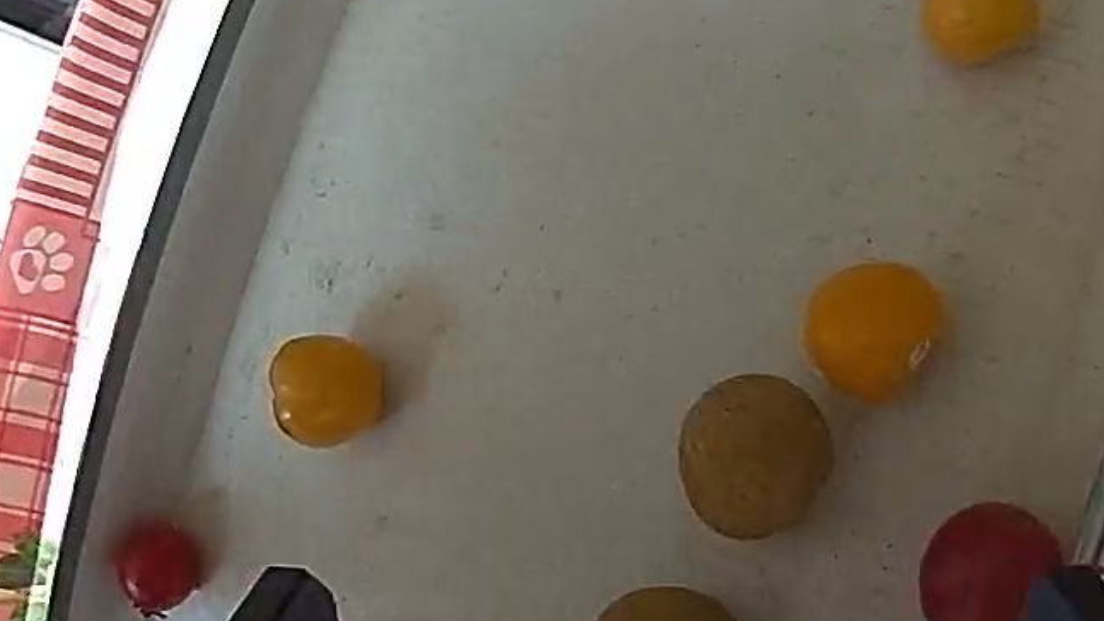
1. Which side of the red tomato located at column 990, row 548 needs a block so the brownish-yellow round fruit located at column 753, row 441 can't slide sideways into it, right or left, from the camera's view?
Left
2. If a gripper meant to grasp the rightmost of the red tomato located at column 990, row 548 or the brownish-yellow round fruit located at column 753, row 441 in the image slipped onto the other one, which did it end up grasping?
The brownish-yellow round fruit
